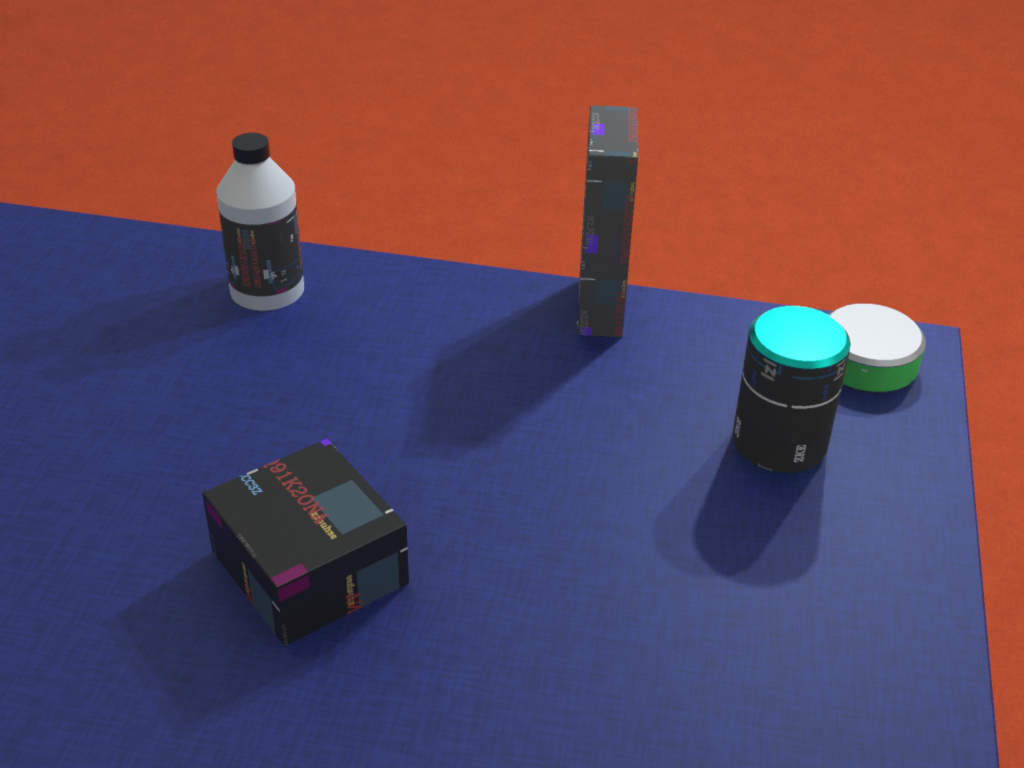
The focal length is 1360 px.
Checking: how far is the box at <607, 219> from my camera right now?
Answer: 43.0 inches.
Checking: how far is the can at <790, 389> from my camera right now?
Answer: 38.6 inches.
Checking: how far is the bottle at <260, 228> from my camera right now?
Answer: 44.7 inches.
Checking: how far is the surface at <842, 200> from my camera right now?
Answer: 111.9 inches.
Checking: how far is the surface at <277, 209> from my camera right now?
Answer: 44.5 inches.
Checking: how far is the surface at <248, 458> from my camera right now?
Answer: 40.9 inches.
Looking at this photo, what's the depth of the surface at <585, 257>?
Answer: 43.9 inches.
